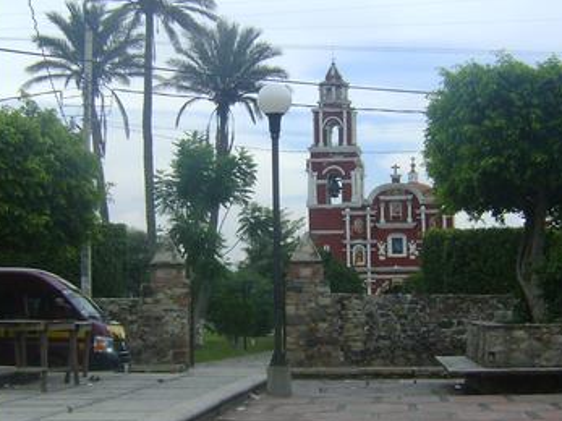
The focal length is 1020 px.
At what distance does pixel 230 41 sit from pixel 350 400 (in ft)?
99.2

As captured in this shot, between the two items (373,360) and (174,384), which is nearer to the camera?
(174,384)

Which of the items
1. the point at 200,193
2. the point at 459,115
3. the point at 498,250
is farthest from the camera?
the point at 200,193

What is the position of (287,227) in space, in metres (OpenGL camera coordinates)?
(0.27, -0.68, -40.59)

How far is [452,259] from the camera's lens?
26553mm

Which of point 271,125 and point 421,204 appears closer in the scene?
point 271,125

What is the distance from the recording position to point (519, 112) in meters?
16.2

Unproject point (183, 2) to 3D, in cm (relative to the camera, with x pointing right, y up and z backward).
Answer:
(-328, 704, -3500)

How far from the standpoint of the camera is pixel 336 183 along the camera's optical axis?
213ft

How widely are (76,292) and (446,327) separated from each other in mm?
7568

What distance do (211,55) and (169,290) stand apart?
69.2ft

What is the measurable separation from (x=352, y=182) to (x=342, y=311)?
45.1m

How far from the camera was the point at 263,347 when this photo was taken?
31751 millimetres

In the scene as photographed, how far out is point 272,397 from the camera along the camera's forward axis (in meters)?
11.4

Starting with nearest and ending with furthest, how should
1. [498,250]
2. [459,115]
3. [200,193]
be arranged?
[459,115], [498,250], [200,193]

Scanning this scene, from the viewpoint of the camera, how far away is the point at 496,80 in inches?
642

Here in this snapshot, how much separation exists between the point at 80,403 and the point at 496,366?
5916 millimetres

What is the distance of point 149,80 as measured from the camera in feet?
110

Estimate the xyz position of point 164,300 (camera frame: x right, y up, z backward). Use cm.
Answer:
(-221, -171, -1949)

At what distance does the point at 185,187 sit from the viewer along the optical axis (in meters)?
33.2

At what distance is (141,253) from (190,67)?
7.20m

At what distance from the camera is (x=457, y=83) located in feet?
55.0

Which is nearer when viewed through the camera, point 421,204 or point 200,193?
point 200,193
